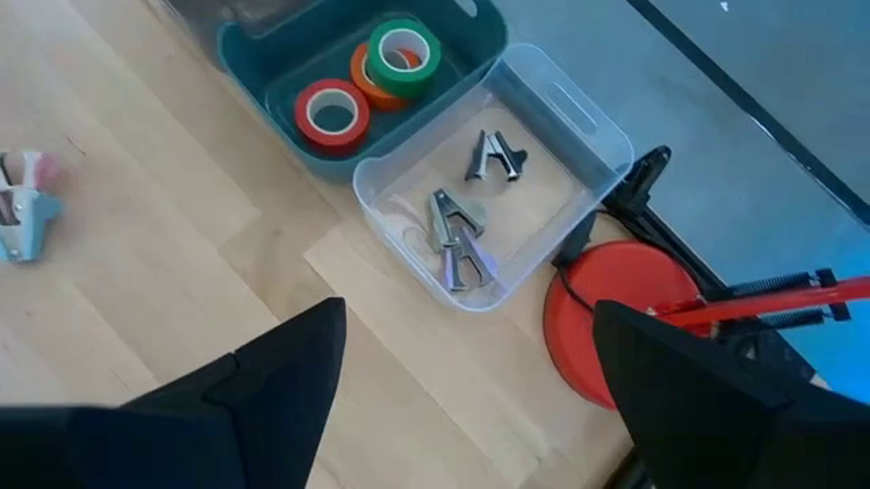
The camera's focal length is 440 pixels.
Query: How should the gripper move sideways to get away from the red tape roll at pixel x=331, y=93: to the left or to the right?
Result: right
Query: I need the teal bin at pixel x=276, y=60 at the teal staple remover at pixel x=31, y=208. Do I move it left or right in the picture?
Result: left
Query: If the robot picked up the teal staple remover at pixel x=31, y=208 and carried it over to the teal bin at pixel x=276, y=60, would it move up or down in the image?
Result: up
